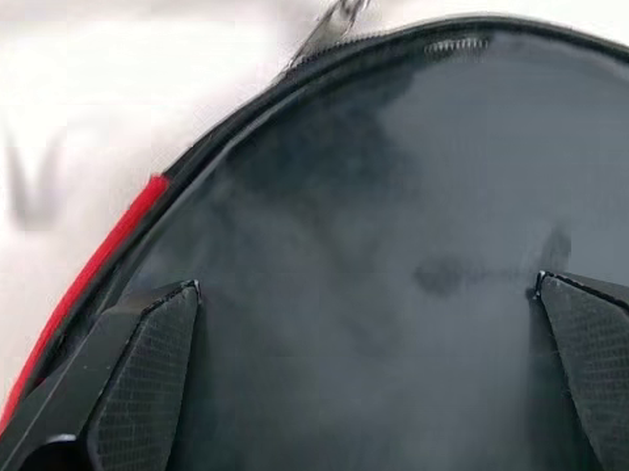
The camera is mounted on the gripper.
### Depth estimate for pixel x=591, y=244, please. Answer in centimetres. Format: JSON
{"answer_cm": 10.7}

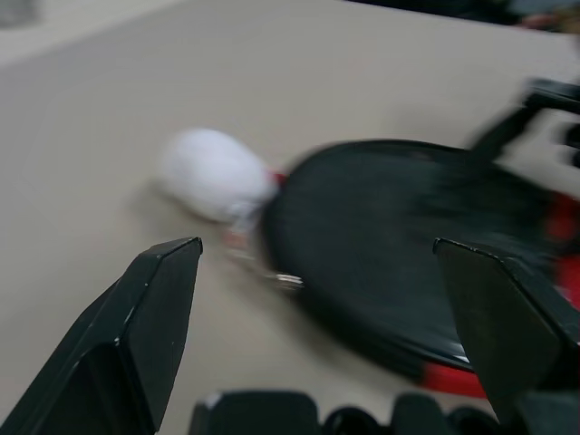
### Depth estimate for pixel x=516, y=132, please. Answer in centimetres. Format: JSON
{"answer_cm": 22.7}

